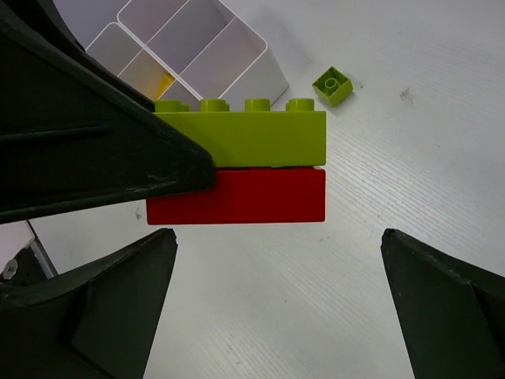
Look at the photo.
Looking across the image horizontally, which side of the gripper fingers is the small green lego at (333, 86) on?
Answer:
right
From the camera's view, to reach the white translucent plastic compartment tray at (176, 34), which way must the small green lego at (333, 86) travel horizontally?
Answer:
left
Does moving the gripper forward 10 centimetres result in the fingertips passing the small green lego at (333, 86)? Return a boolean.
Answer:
false
